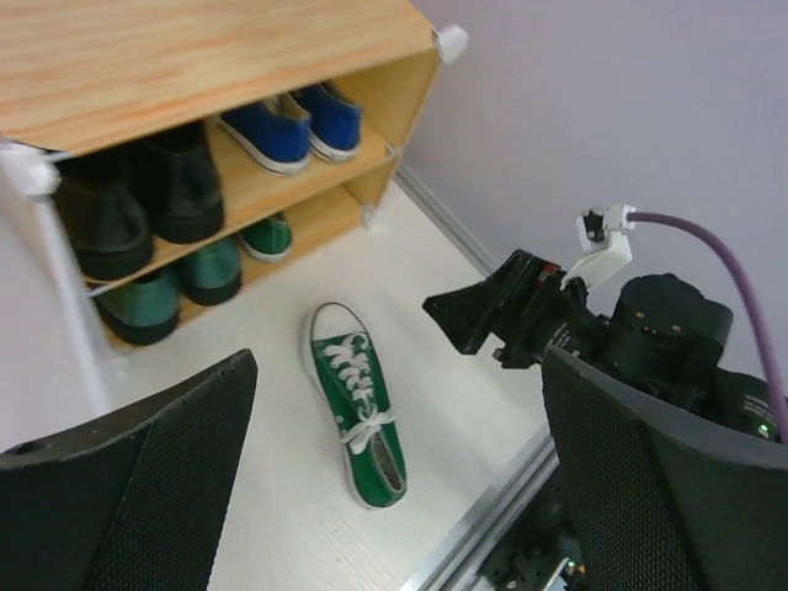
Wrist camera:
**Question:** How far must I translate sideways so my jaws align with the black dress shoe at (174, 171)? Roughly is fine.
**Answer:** Something like 19 centimetres left.

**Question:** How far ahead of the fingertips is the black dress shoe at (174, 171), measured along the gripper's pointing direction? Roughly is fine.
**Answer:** About 26 centimetres, forward only.

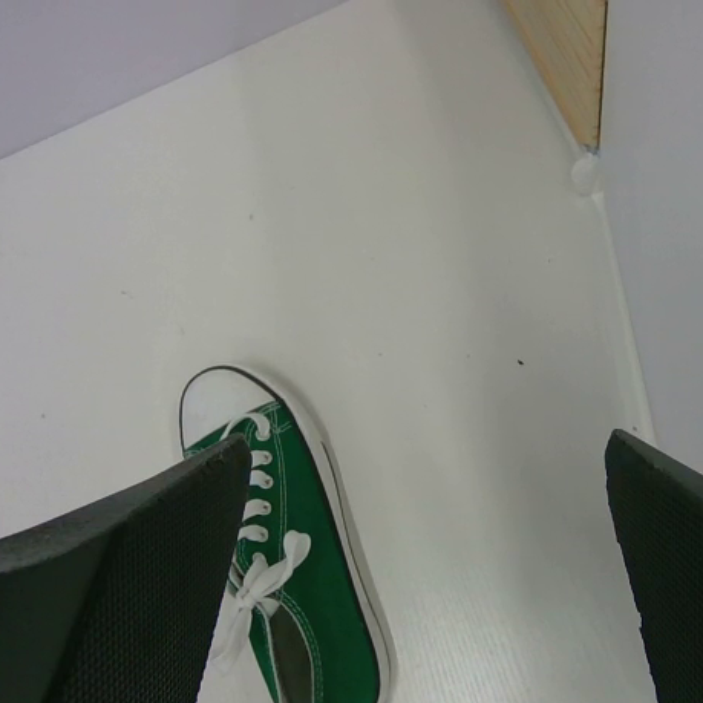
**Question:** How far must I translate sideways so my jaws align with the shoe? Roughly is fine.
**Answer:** Something like 7 centimetres left.

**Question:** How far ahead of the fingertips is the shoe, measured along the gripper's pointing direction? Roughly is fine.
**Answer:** About 3 centimetres, forward only.

